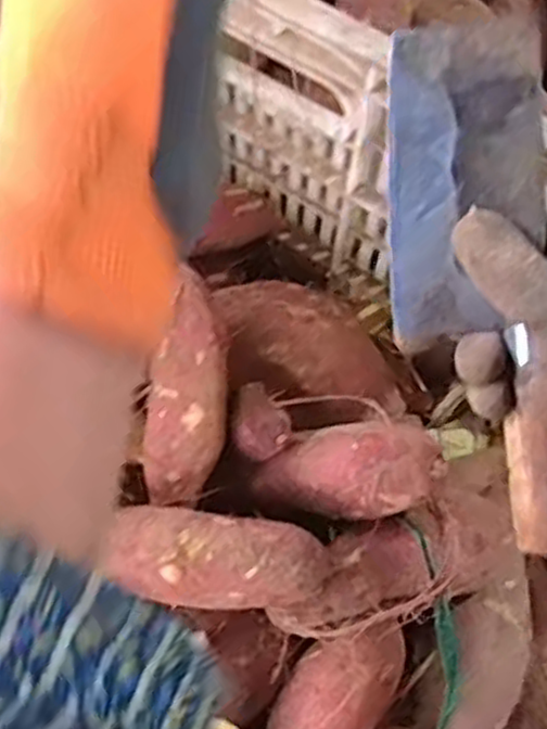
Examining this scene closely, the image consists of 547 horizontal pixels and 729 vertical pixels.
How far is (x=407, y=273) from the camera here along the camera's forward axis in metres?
0.349

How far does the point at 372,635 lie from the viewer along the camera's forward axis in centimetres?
40.4

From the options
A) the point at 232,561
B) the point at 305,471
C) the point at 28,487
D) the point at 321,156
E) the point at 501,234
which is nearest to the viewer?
the point at 28,487

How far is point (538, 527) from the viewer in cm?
31.6

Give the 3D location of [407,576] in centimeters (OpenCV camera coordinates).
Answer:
(7.2, 11.4, 42.4)

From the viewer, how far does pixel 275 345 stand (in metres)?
0.457

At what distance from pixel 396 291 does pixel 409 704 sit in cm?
22.5

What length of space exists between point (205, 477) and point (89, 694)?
10.12 inches

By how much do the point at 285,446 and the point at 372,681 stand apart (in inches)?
5.05

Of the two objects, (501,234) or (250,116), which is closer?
(501,234)

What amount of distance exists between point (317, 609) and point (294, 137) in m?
0.263

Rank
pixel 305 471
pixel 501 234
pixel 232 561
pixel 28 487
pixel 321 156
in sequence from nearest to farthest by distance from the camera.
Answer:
pixel 28 487, pixel 501 234, pixel 232 561, pixel 305 471, pixel 321 156

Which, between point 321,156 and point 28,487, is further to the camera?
point 321,156

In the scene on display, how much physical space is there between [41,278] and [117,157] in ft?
0.095

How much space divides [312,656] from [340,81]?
0.288 metres

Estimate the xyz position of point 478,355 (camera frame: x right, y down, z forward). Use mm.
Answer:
(83, -3, 328)

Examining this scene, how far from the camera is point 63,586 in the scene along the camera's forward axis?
0.162m

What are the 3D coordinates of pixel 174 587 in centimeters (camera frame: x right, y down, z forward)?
(-4.8, 10.8, 38.3)

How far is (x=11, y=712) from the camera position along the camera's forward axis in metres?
0.149

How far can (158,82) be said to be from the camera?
161 mm

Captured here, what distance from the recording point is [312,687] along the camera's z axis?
392mm

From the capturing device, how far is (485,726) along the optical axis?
420 mm

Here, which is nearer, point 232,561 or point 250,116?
point 232,561
